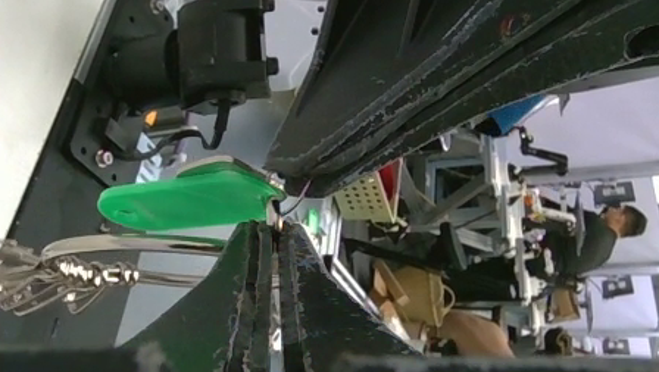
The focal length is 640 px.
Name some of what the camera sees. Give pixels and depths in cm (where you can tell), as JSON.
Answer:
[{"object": "green-headed key", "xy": [189, 199], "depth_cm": 16.5}, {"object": "thin silver keyring", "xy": [119, 243]}]

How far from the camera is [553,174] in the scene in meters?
2.623

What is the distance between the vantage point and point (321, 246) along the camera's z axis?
0.926 meters

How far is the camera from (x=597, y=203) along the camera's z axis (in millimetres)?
3185

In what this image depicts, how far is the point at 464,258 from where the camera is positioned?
2.817 metres

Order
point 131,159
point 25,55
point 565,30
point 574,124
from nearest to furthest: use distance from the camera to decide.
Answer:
point 565,30 → point 25,55 → point 131,159 → point 574,124

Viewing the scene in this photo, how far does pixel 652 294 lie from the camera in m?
3.656

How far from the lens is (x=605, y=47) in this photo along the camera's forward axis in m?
0.135

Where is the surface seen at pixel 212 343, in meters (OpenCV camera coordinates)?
(-0.014, 0.019, 0.077)

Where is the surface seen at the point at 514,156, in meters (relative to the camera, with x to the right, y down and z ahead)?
(0.732, -0.121, 2.607)

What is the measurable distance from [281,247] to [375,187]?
0.835m

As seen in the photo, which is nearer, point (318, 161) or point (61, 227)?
point (318, 161)

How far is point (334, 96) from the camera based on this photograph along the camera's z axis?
0.144 m

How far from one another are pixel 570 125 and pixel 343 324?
9.141ft

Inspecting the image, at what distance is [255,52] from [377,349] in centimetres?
40.3

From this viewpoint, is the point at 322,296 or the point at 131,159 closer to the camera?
the point at 322,296

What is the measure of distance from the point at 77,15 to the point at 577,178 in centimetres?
260.1

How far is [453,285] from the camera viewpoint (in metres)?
2.951
